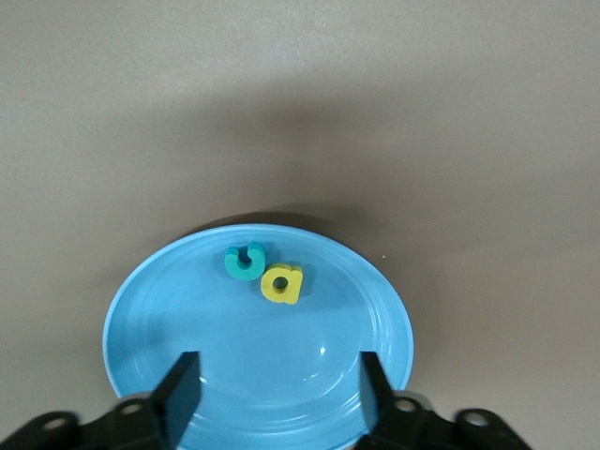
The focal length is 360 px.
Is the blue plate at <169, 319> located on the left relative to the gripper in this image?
Yes
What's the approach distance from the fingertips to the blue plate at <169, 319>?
7.7 cm
